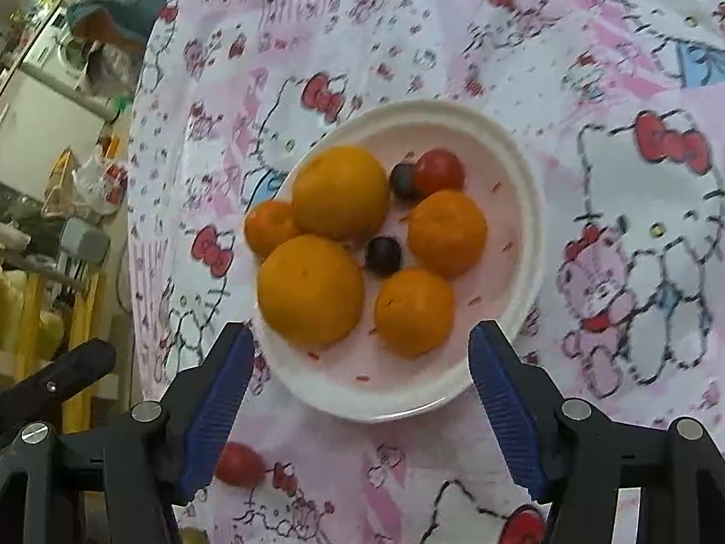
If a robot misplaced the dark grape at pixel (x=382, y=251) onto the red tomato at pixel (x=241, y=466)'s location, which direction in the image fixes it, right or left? right
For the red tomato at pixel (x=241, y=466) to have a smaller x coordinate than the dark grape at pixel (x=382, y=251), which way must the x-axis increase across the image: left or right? right
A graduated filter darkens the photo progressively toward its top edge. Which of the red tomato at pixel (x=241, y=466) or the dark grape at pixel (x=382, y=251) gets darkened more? the dark grape
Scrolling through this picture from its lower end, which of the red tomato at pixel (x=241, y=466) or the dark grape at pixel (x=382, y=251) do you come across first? the red tomato
